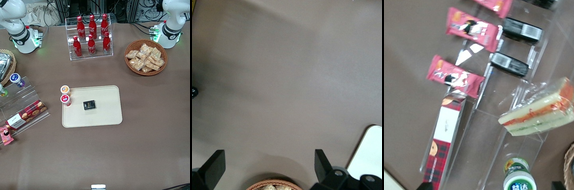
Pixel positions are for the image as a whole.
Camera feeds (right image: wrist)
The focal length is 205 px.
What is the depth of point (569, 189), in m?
0.536
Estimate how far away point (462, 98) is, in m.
0.466
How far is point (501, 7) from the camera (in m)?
0.438
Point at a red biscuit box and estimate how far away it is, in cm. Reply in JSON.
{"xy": [441, 150], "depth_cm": 44.5}
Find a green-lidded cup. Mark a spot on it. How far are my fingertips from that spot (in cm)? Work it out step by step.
Where the fingertips would meet: at (494, 183), depth ≈ 15.5 cm
Green-lidded cup: at (520, 188), depth ≈ 33.7 cm
Forward = object depth − fingertip depth = 33.7 − 15.5 = 18.2 cm
Right of the fingertips ≈ 3.2 cm
Down from the fingertips ≈ 7.0 cm
Total distance = √(forward² + right² + down²) = √(18.2² + 3.2² + 7.0²) = 19.8 cm
